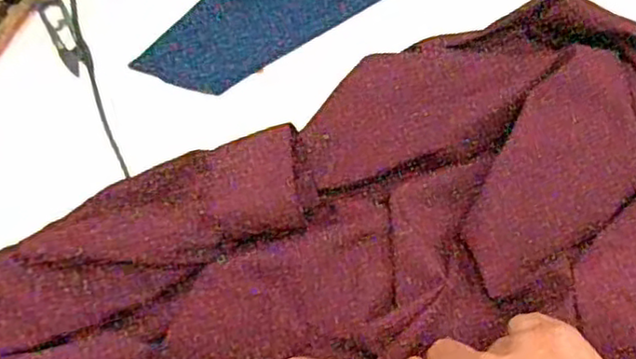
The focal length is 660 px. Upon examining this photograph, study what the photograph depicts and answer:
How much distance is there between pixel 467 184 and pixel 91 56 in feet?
1.18

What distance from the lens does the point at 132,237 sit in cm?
45.9

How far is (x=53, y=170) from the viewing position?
0.56 metres

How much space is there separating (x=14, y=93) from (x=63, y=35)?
0.07 m

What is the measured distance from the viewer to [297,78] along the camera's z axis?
22.07 inches

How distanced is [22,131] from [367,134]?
282 millimetres

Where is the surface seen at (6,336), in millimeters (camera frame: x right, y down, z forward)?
(-168, 86, 436)

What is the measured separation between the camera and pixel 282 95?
555mm

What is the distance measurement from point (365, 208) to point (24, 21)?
1.267ft

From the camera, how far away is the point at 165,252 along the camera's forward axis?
455 mm

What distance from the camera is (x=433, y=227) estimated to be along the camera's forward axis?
1.444 feet

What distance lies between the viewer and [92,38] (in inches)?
24.92

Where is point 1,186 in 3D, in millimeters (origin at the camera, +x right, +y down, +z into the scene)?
(-225, 2, 562)

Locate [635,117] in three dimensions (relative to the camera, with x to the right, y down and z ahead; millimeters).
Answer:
(219, -41, 419)

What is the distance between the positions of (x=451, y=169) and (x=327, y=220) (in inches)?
3.56

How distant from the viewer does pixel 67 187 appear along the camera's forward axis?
55.5cm

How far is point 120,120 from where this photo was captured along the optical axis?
22.83 inches
